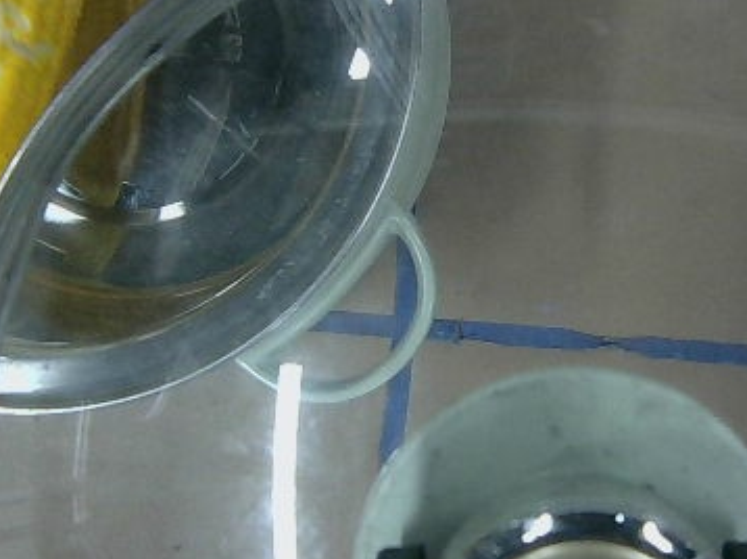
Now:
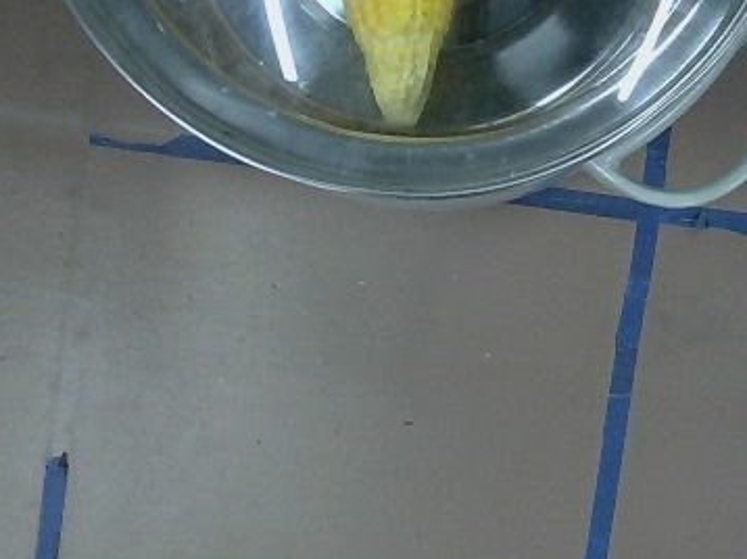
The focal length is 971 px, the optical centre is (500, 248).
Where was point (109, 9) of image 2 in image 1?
out of view
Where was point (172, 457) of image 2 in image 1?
out of view
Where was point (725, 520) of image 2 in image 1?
out of view
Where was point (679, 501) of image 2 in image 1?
out of view
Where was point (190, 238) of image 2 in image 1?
out of view
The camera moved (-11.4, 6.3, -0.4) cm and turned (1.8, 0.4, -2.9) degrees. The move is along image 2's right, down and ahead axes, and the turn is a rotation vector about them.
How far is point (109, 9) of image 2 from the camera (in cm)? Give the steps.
Match in image 1: out of view, so can't triangulate
Depth ≈ 29.1 cm
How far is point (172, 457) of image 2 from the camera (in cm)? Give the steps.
Match in image 1: out of view, so can't triangulate
Depth ≈ 43.7 cm
